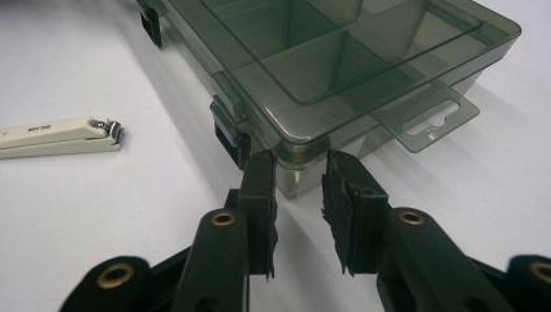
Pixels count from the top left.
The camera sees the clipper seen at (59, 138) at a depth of 5 in.
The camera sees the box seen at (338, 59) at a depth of 5 in.
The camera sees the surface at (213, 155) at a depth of 6 in.
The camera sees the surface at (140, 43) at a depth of 8 in.
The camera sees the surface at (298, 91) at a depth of 4 in.
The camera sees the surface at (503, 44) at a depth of 5 in.
